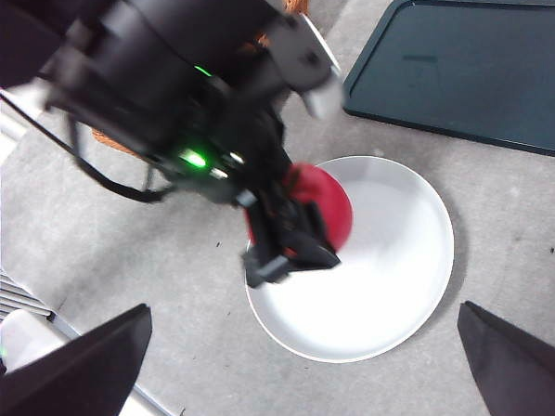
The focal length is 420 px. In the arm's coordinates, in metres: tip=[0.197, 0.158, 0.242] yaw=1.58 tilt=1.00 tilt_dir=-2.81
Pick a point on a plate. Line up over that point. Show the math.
Plate: pixel (399, 274)
Spot straight below the gripper: (443, 409)
Offset right in the image ~ -0.016 m
Offset up in the image ~ 0.100 m
Image right, in the arm's axes = (cos(yaw), sin(yaw)) = (cos(1.58), sin(1.58)) = (-0.009, 1.000)
Image up, in the arm's axes = (-sin(yaw), cos(yaw)) = (-1.000, -0.009)
Move = offset right * image right + offset up * image up = -0.016 * (-0.009, 1.000) + 0.100 * (-1.000, -0.009) = (-0.100, -0.017) m
New position = tip + move = (0.197, 0.158) + (-0.100, -0.017) = (0.097, 0.141) m
Distance to move = sqrt((-0.100)**2 + (-0.017)**2) = 0.101 m
Lined up to begin with (within 0.02 m)? 0.101 >= 0.02, so no
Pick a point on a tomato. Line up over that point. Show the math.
Tomato: pixel (325, 203)
Spot straight below the gripper: (443, 409)
Offset right in the image ~ -0.041 m
Offset up in the image ~ 0.118 m
Image right, in the arm's axes = (cos(yaw), sin(yaw)) = (cos(1.58), sin(1.58)) = (-0.009, 1.000)
Image up, in the arm's axes = (-sin(yaw), cos(yaw)) = (-1.000, -0.009)
Move = offset right * image right + offset up * image up = -0.041 * (-0.009, 1.000) + 0.118 * (-1.000, -0.009) = (-0.118, -0.042) m
New position = tip + move = (0.197, 0.158) + (-0.118, -0.042) = (0.079, 0.116) m
Distance to move = sqrt((-0.118)**2 + (-0.042)**2) = 0.125 m
Lined up to begin with (within 0.02 m)? 0.125 >= 0.02, so no
